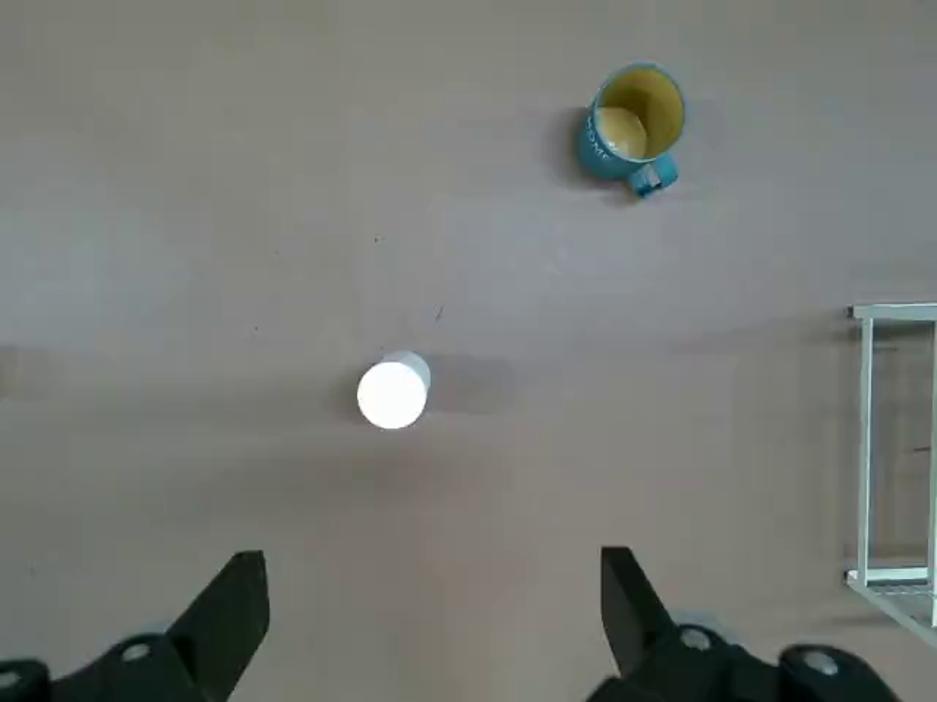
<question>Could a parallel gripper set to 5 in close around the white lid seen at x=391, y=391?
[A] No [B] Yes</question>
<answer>B</answer>
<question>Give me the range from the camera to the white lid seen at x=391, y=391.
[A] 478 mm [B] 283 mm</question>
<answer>A</answer>
